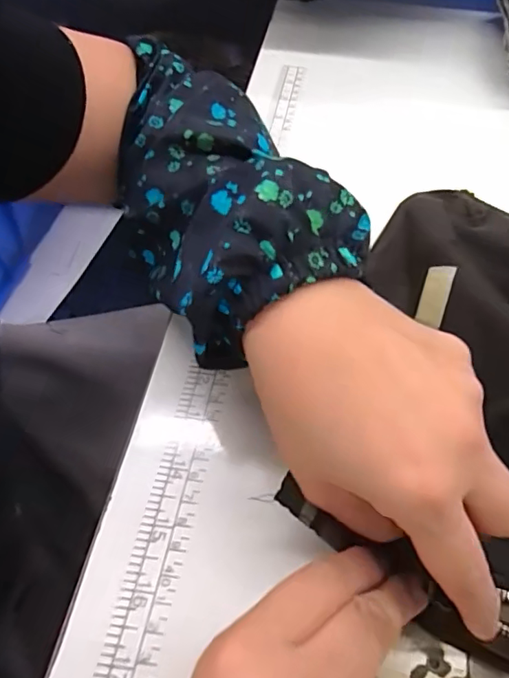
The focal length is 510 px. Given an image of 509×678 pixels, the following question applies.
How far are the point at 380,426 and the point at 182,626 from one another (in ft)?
0.410

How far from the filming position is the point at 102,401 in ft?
1.503

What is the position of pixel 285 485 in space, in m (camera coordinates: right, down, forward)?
(0.015, 0.060, 0.228)

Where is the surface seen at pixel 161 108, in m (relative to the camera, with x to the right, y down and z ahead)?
(-0.050, -0.129, 0.276)

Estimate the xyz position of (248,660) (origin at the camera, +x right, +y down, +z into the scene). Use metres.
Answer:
(0.001, 0.092, 0.166)

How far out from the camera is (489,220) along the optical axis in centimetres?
31.4

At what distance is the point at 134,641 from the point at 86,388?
254mm

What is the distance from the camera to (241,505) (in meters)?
0.257

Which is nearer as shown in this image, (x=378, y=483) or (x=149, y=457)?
(x=378, y=483)

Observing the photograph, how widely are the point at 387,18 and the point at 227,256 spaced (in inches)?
16.97

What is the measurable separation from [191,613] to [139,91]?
26.4 cm

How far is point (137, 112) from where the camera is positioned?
284 mm

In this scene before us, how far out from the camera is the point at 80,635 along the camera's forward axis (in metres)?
0.240

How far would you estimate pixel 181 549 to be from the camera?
25.2 cm

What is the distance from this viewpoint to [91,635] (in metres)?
0.240

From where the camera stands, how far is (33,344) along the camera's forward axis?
1.550ft

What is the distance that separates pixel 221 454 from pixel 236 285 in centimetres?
10.3

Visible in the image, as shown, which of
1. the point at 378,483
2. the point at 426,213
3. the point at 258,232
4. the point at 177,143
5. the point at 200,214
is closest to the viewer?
the point at 378,483

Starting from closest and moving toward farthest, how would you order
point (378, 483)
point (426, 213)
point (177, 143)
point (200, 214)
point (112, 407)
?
point (378, 483) < point (200, 214) < point (177, 143) < point (426, 213) < point (112, 407)

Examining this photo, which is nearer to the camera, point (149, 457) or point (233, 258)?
point (233, 258)

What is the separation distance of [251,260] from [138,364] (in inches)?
10.99

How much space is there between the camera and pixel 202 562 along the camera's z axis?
0.814 feet

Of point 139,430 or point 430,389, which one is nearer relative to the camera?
point 430,389
